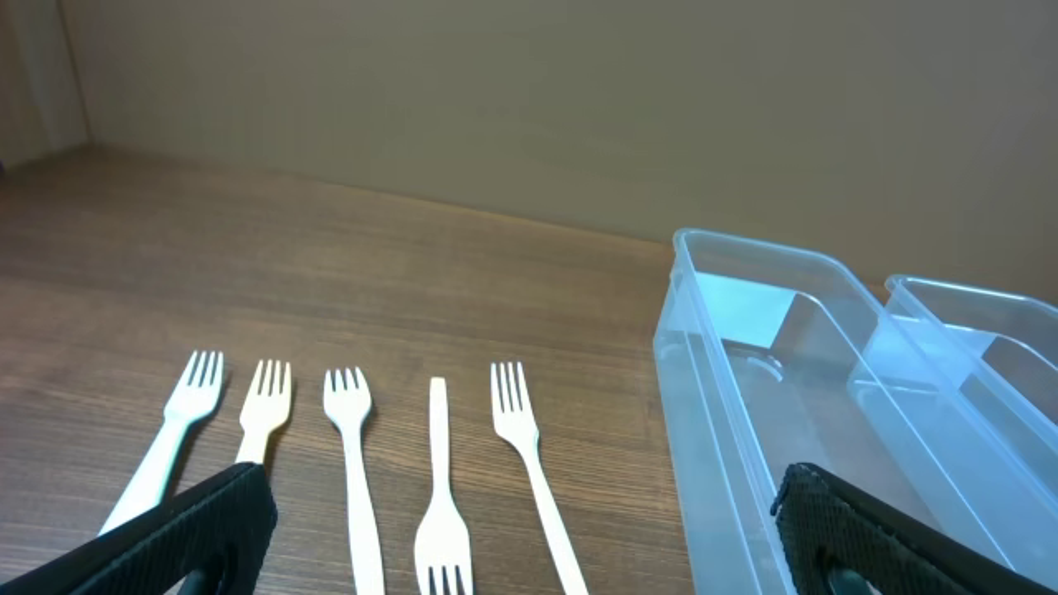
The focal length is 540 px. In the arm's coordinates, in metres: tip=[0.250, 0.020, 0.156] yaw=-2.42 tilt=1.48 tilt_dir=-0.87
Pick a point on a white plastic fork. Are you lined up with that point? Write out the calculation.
White plastic fork: pixel (195, 394)
Where the gripper would land if it went straight down: below the image
Gap right in the image ≈ -0.174 m
Gap up in the image ≈ 0.177 m
Image right, in the arm's axes = (cos(yaw), sin(yaw)) = (cos(-2.42), sin(-2.42)) = (-0.751, -0.661)
Image up, in the arm's axes = (-sin(yaw), cos(yaw)) = (0.661, -0.751)
Move = gap right * image right + gap up * image up = -0.174 * (-0.751, -0.661) + 0.177 * (0.661, -0.751) = (0.248, -0.018) m
Target = tip + move = (0.250, 0.020) + (0.248, -0.018) = (0.498, 0.002) m
Length of the move = sqrt(0.248^2 + (-0.018)^2) = 0.249 m
Lined up (within 0.02 m)? 0.249 >= 0.02, so no
